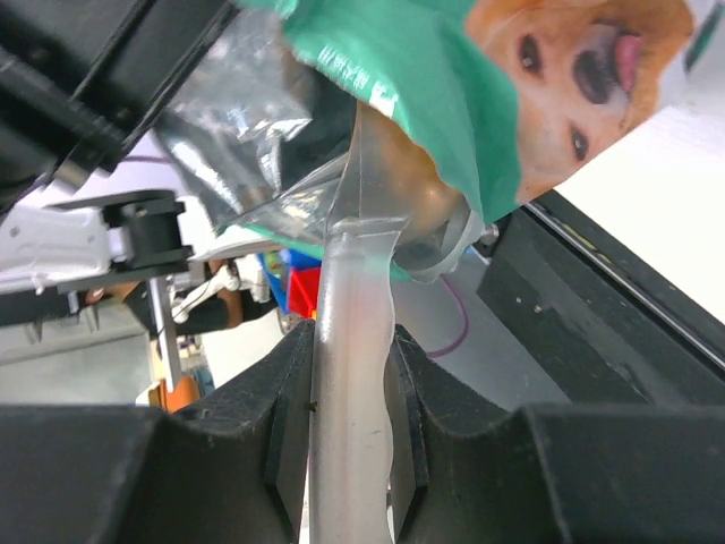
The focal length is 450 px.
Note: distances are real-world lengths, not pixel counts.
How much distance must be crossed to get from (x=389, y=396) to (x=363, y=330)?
2.2cm

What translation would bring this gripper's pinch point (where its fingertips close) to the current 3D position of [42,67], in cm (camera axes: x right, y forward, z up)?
(-11.0, 0.8, 9.1)

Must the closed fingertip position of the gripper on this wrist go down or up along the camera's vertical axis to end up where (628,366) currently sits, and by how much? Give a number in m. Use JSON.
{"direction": "down", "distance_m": 0.069}

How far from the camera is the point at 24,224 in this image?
32.5 centimetres

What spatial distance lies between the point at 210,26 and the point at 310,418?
0.139m

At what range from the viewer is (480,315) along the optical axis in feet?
1.904

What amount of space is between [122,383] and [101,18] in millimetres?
3127

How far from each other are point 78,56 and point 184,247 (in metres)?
0.324

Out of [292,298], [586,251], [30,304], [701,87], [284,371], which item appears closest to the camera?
[284,371]

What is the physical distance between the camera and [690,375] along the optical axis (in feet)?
1.170

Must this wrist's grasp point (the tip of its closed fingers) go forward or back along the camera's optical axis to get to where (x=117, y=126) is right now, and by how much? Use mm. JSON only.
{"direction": "forward", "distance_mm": 20}

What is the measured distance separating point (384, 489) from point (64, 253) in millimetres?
376

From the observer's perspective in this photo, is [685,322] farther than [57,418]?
Yes

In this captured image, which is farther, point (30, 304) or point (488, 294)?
point (30, 304)

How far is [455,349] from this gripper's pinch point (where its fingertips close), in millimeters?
518

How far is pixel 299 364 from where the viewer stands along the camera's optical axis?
3.93 inches

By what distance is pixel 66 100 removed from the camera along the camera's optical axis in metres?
0.158

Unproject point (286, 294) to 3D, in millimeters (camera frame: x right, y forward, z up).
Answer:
(-185, 1115, -59)

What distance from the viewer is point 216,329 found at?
179.8cm

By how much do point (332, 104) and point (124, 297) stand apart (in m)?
1.593

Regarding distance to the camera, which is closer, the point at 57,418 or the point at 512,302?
the point at 57,418

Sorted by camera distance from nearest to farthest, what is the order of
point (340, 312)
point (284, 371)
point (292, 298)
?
point (284, 371) < point (340, 312) < point (292, 298)

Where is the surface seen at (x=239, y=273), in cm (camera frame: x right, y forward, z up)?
(-41.7, 154.5, -1.1)

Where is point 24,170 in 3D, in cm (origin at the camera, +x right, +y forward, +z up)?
(-12.6, 16.5, 3.7)

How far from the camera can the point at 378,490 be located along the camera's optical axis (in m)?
0.107

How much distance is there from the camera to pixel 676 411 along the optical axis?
0.033 metres

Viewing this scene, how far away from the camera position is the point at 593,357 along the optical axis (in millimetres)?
436
